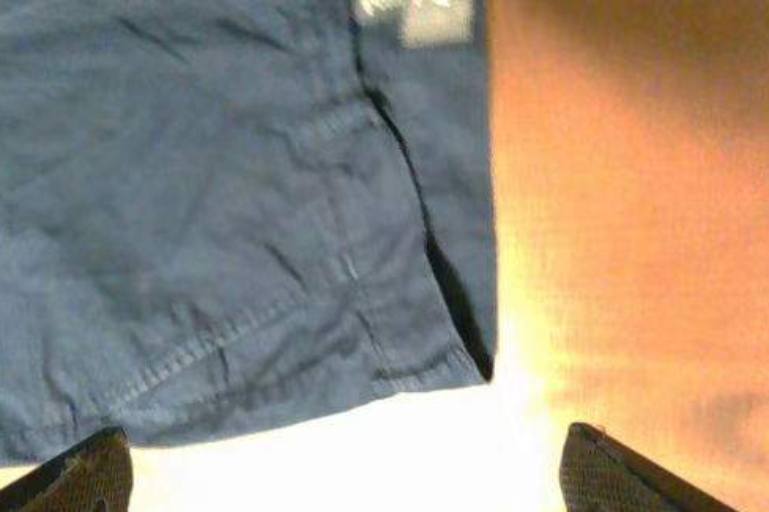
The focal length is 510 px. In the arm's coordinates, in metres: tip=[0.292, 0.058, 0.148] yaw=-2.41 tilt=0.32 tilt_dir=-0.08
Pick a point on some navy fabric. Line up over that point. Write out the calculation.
Navy fabric: pixel (169, 254)
Going straight down, the gripper lands at: (416, 289)
Gap right in the image ≈ -0.133 m
Gap up in the image ≈ 0.012 m
Image right, in the arm's axes = (cos(yaw), sin(yaw)) = (cos(-2.41), sin(-2.41)) = (-0.744, -0.668)
Image up, in the arm's axes = (-sin(yaw), cos(yaw)) = (0.668, -0.744)
Move = gap right × image right + gap up × image up = -0.133 × (-0.744, -0.668) + 0.012 × (0.668, -0.744) = (0.107, 0.080) m
New position = tip + move = (0.292, 0.058) + (0.107, 0.080) = (0.399, 0.138) m
Distance to move = √(0.107² + 0.080²) = 0.134 m
Lined up already (within 0.02 m)? 0.134 ≥ 0.02, so no
